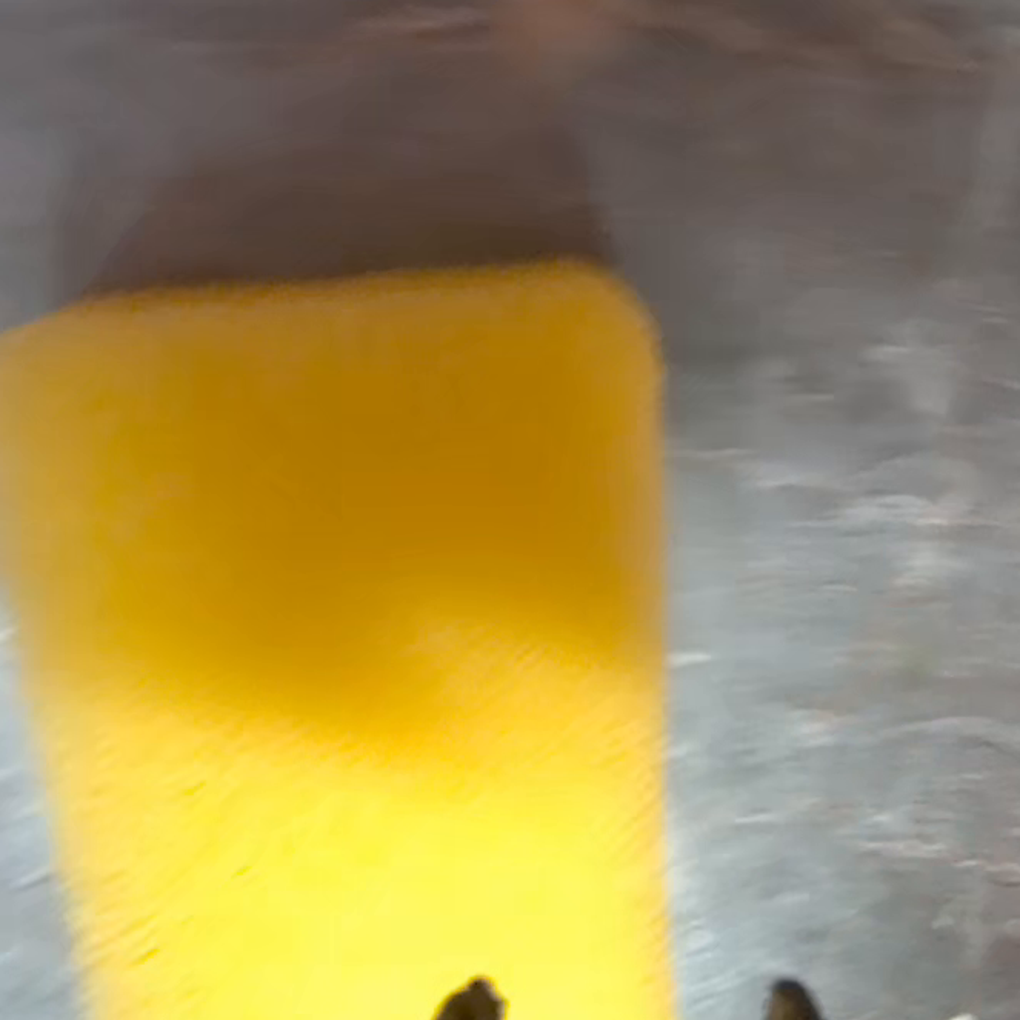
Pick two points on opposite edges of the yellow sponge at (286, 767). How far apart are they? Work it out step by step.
Physical size ≈ 6.8 cm
Opposite edges: (51, 811), (662, 697)
Apparent size = √((662 − 51)² + (811 − 697)²) = 622 px
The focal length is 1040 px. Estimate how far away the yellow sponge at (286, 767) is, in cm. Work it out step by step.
Depth = focal length × physical size ÷ apparent size = 1040 × 6.8 ÷ 622 = 11.4 cm
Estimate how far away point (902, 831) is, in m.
0.17
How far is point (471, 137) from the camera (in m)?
0.13
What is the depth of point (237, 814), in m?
0.11
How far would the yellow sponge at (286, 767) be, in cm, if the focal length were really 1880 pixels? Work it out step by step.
Depth = focal length × physical size ÷ apparent size = 1880 × 6.8 ÷ 622 = 20.6 cm
